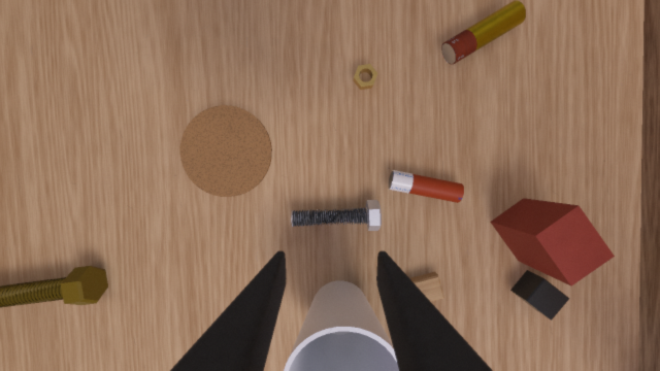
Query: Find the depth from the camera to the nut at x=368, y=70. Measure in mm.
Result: 259 mm.
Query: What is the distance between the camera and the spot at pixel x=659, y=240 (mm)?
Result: Its depth is about 445 mm.
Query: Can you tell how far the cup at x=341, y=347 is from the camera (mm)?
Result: The camera is 256 mm from the cup at x=341, y=347.
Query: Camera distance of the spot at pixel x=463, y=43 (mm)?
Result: It's about 244 mm away.
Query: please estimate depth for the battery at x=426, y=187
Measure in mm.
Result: 252 mm, roughly.
